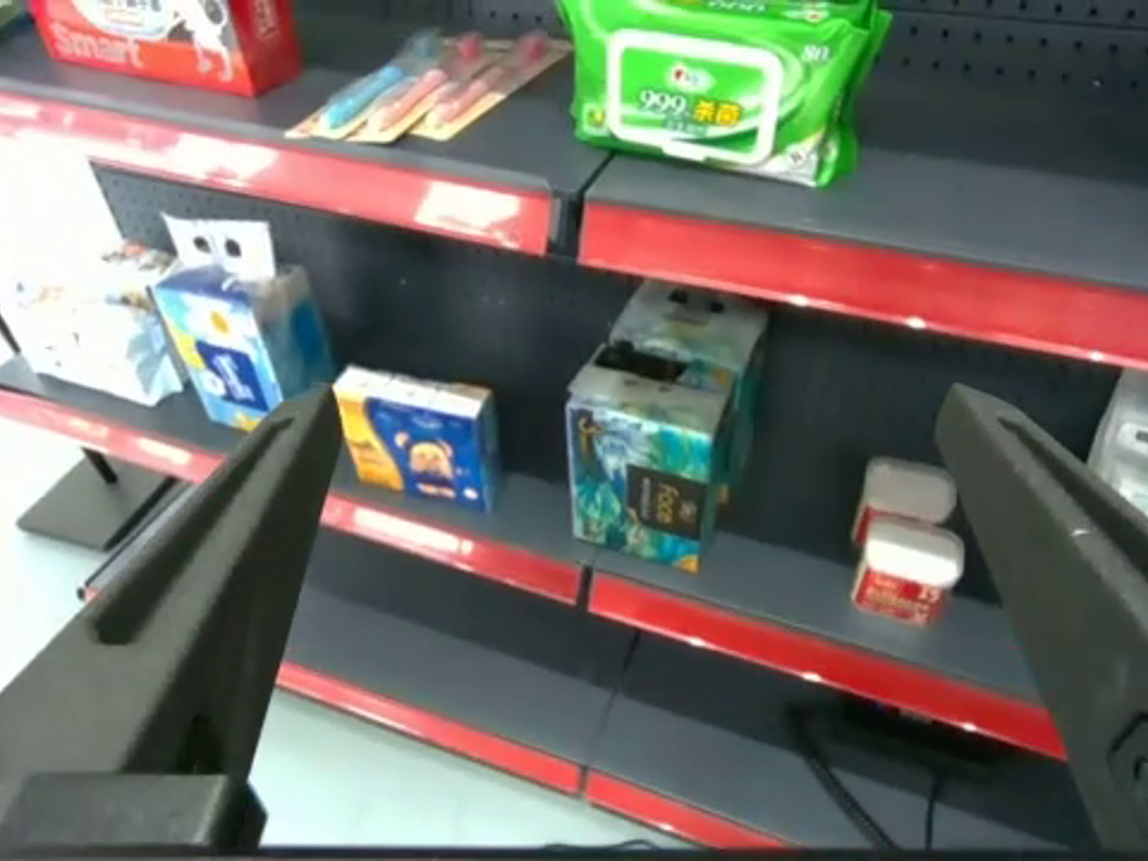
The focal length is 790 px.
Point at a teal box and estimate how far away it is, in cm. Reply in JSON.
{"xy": [242, 324], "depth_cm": 78.4}
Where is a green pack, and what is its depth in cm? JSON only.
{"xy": [716, 80], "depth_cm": 48.7}
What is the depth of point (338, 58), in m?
0.690
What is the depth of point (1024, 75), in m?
0.621
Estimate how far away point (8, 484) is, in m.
1.494
